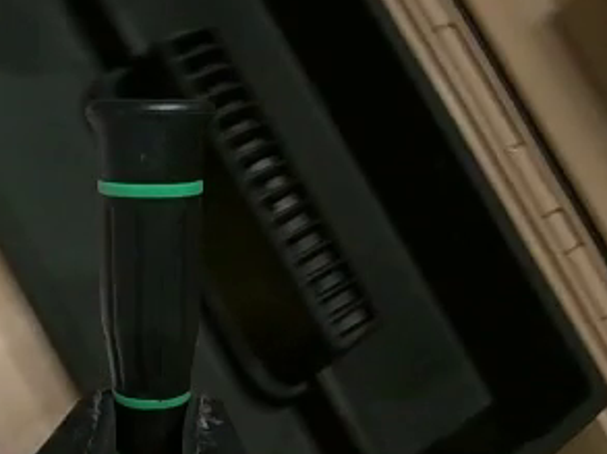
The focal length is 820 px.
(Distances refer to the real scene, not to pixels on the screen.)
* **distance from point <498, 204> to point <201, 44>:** 13.8 cm
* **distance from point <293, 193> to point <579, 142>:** 13.4 cm
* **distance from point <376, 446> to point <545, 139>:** 14.9 cm
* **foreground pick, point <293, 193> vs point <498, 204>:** point <293, 193>
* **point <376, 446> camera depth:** 30.6 cm
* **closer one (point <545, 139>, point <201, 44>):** point <201, 44>
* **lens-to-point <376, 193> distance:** 37.7 cm
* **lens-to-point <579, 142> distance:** 35.9 cm
